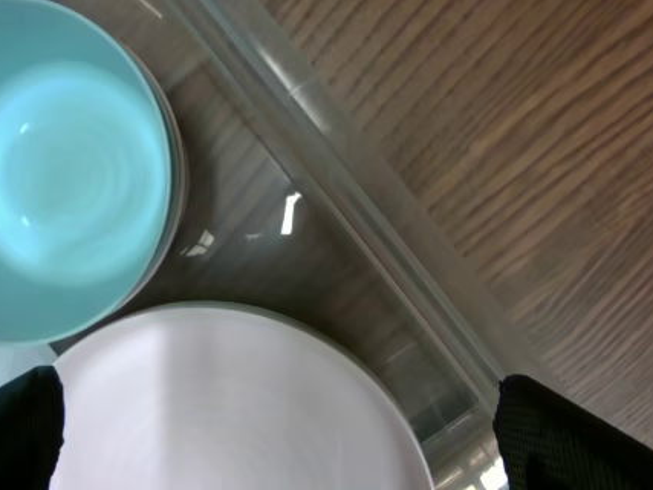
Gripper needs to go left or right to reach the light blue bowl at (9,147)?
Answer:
left
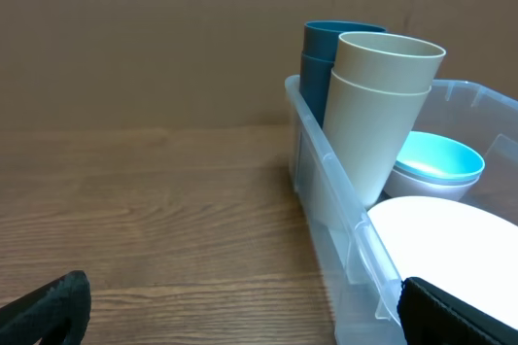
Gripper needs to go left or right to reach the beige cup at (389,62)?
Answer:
right
